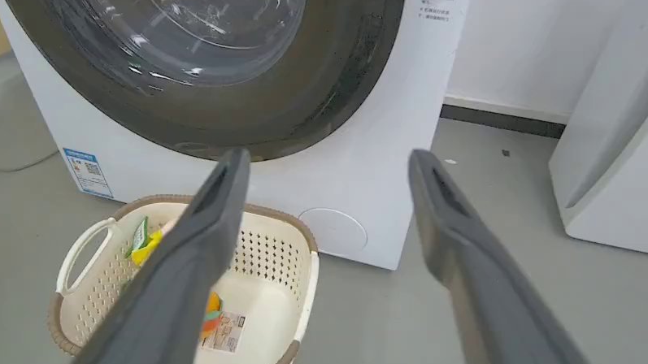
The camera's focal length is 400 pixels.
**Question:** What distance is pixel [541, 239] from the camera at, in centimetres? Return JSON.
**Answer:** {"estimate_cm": 76.3}

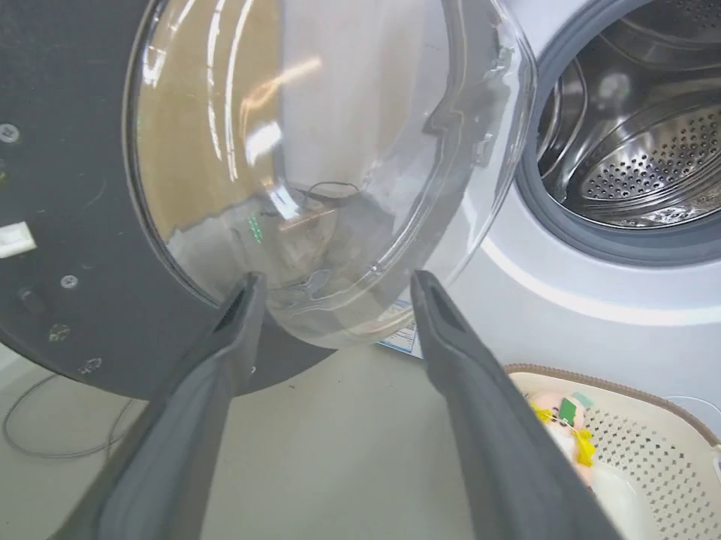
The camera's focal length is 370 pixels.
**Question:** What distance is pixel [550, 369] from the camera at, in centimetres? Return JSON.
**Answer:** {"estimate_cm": 54.0}

